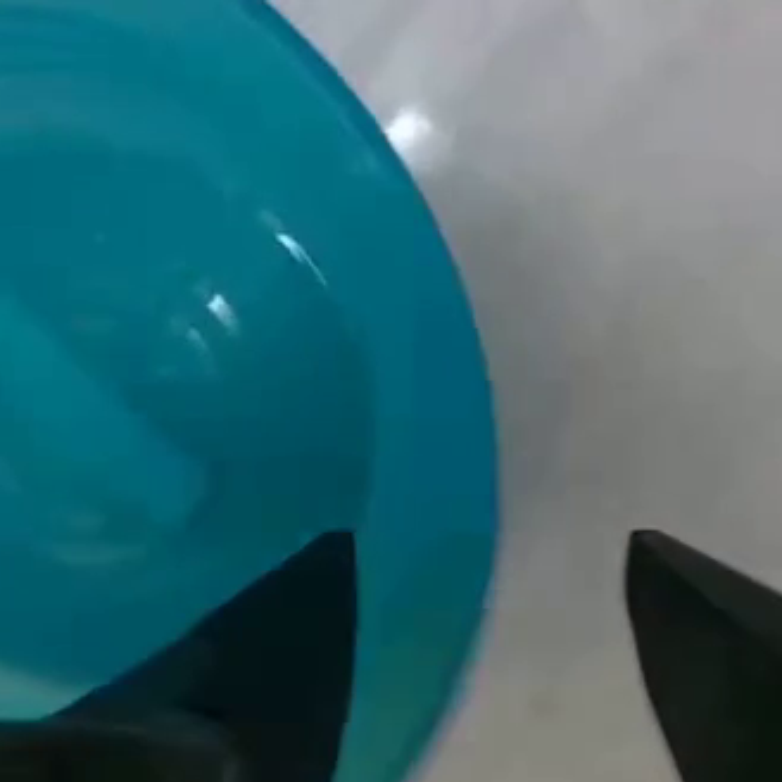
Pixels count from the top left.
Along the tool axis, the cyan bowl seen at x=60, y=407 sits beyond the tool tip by 26 mm.
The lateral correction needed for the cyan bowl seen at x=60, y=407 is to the left.
